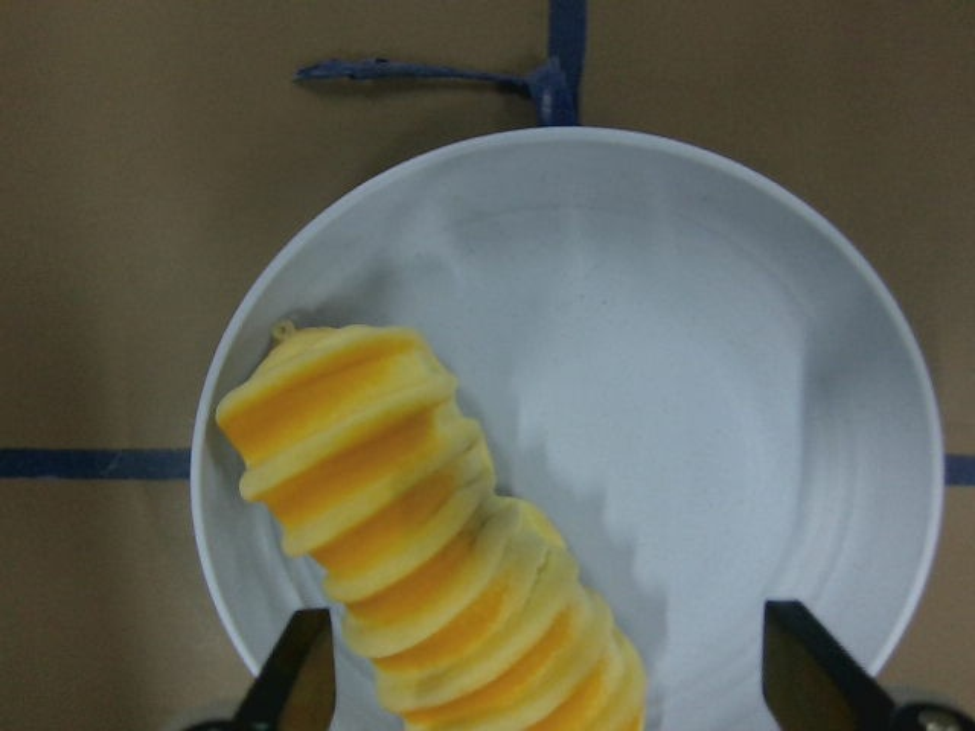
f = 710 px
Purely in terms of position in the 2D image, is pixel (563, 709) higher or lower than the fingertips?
lower
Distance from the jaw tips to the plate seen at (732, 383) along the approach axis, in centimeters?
4.7 cm
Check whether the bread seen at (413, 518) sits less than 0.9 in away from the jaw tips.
no
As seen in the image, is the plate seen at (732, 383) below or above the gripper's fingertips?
above
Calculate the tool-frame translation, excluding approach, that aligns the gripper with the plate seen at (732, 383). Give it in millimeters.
right: 57 mm, up: 48 mm
